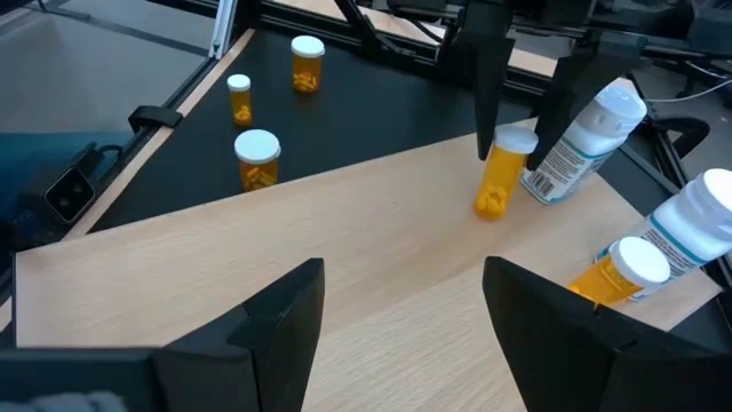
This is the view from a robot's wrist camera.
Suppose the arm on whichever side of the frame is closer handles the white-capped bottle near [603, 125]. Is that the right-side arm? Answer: yes
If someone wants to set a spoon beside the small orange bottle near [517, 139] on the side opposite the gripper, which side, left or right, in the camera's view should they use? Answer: right
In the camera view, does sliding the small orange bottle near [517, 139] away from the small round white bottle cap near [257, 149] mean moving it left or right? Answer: right
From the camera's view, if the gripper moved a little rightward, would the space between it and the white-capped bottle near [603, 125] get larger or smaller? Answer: smaller
